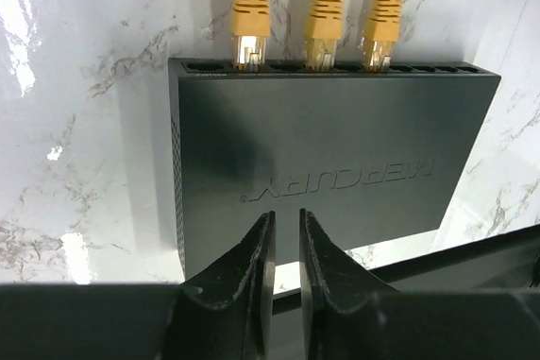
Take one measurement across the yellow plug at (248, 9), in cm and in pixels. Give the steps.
Actual span: about 1.3 cm
Edge pixels: (232, 9), (268, 9)
Span in the image = 268 - 232 = 36 px
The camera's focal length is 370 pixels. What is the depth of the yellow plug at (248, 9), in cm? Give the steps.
Depth = focal length * actual span / span in the image = 370 * 1.3 / 36 = 13.4 cm
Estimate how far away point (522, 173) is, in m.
0.291
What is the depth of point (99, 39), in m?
0.131
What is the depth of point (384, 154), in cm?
18.2
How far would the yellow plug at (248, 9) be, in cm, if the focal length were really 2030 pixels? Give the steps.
Depth = focal length * actual span / span in the image = 2030 * 1.3 / 36 = 73.3 cm
